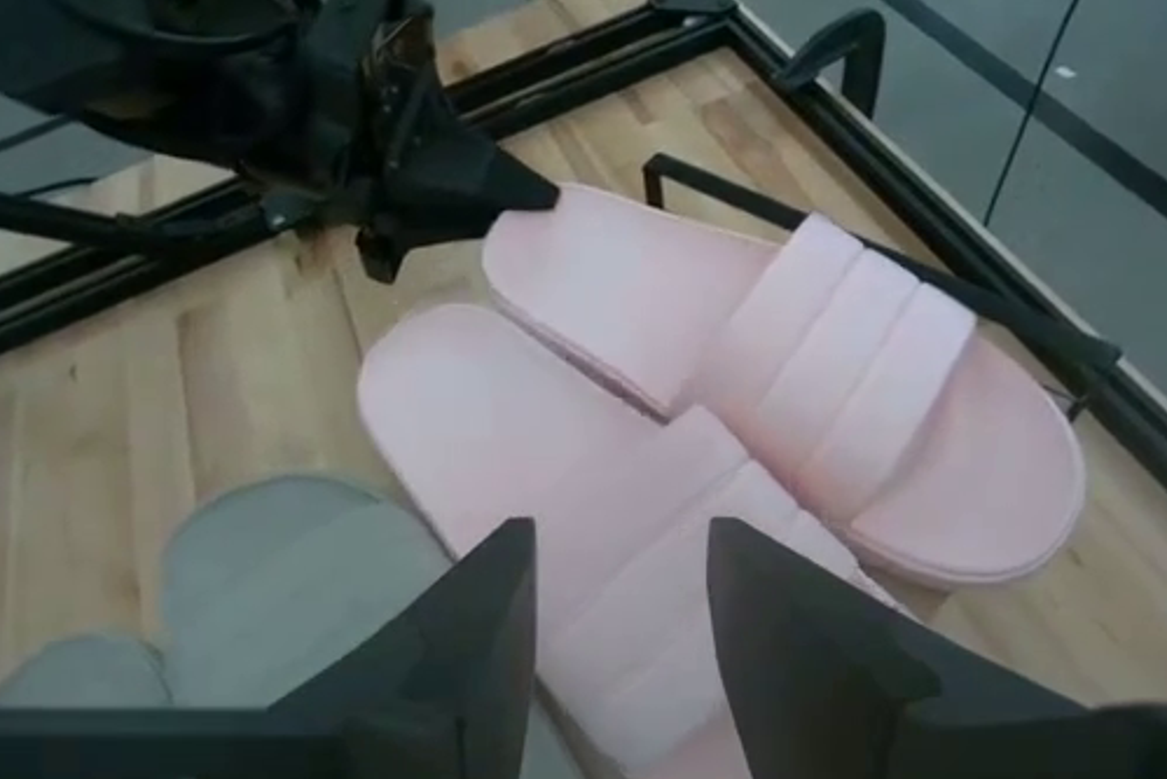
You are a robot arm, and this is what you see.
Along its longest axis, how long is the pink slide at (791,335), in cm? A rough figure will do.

Estimated 24 centimetres.

